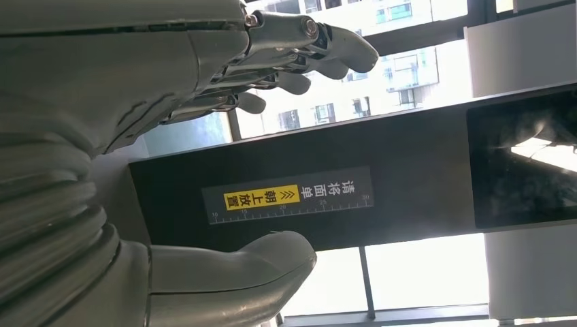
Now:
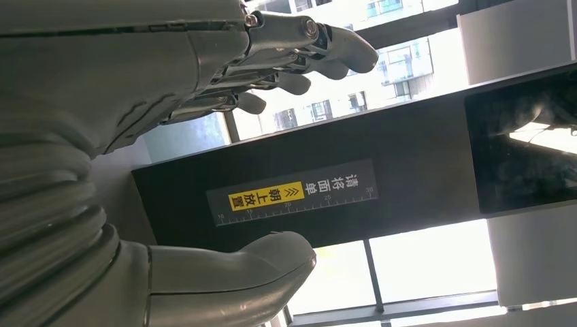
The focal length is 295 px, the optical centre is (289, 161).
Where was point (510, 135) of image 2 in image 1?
[511, 149]
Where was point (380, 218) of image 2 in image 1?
[375, 226]
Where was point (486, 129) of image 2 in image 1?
[486, 143]
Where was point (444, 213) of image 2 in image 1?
[440, 225]
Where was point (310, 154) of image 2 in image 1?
[308, 157]
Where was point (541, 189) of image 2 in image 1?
[538, 207]
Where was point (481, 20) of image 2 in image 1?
[488, 34]
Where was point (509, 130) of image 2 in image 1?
[510, 145]
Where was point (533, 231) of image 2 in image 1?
[529, 247]
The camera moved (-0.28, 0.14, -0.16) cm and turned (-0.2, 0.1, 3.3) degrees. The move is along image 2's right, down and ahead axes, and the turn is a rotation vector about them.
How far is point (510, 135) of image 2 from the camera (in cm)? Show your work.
In image 1: (511, 149)
Lens distortion: small
Without the rotation = (511, 149) rotated by (0.2, -0.1, -3.3) degrees = (509, 135)
Disparity in x = 509 − 510 = -1 px, too small to triangulate
Depth by eye ≈ 27.4 cm
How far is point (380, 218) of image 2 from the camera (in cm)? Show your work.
In image 1: (375, 226)
Lens distortion: small
Without the rotation = (375, 226) rotated by (0.2, -0.1, -3.3) degrees = (378, 220)
Disparity in x = 378 − 380 = -2 px, too small to triangulate
Depth by eye ≈ 31.2 cm
